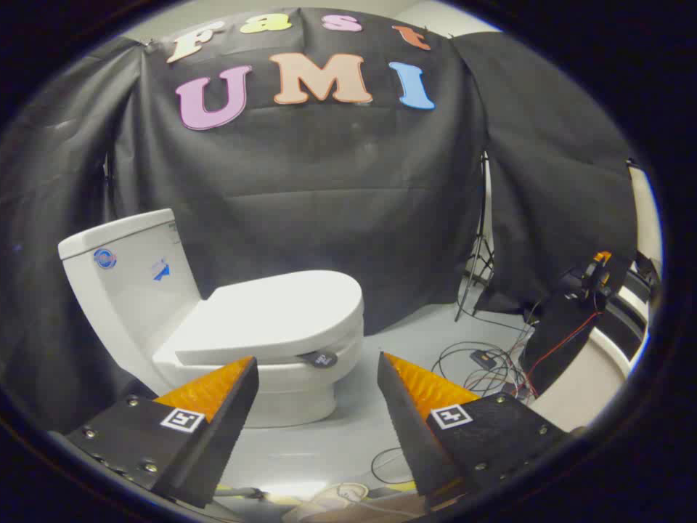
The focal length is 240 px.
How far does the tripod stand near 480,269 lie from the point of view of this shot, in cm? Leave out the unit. 127.0
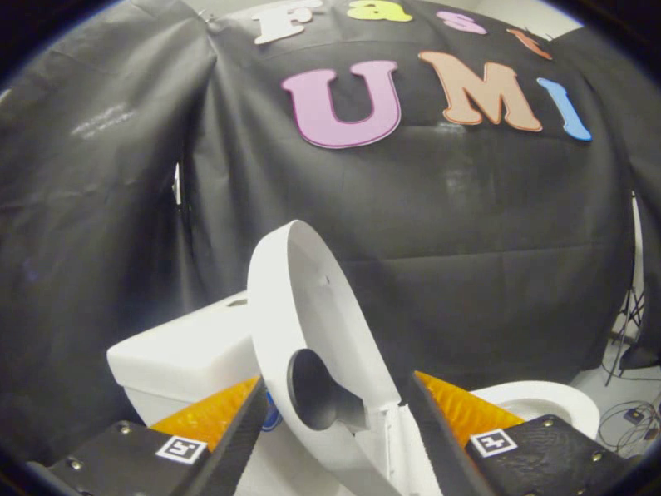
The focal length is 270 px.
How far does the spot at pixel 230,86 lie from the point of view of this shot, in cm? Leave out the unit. 68.0
